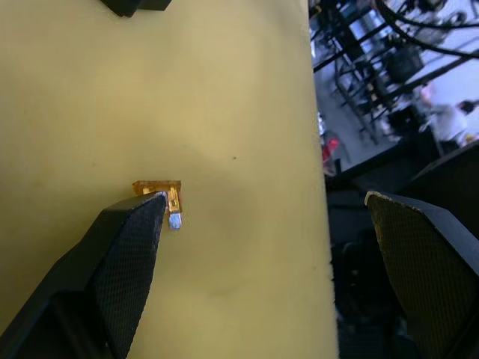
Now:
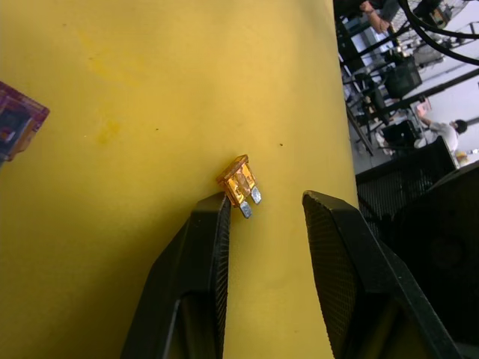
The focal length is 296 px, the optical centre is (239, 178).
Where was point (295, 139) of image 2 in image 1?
[251, 151]
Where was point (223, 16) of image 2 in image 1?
[173, 42]
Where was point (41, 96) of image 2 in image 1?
out of view
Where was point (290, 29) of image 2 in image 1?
[252, 40]
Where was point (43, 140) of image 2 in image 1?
out of view
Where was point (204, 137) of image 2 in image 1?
[148, 163]
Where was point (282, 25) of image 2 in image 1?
[243, 37]
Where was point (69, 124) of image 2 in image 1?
out of view
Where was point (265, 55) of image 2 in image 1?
[220, 73]
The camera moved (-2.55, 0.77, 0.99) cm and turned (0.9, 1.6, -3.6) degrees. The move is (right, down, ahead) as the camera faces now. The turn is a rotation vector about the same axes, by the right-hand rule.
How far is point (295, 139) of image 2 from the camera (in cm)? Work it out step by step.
In image 1: (251, 151)
Lens distortion: small
With the camera's turn undone = (251, 151) rotated by (-0.9, -1.6, 3.6) degrees = (244, 156)
Parallax in x = 244 - 295 = -51 px
Pixels from centre = 244 - 239 = 5 px
Depth = (focal length × move right - pixels from centre × move ahead) / parallax = (296 × (-2.55) - 5 × 0.99) / (-51) = (-754.8 - 4.95) / (-51) = -759.75 / (-51) = 14.9 cm
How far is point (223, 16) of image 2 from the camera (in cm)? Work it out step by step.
In image 1: (173, 42)
Lens distortion: small
With the camera's turn undone = (173, 42) rotated by (-0.9, -1.6, 3.6) degrees = (173, 43)
Parallax in x = 173 - 223 = -50 px
Pixels from centre = 173 - 239 = -66 px
Depth = (focal length × move right - pixels from centre × move ahead) / parallax = (296 × (-2.55) - (-66) × 0.99) / (-50) = (-754.8 - (-65.34)) / (-50) = -689.46 / (-50) = 13.8 cm
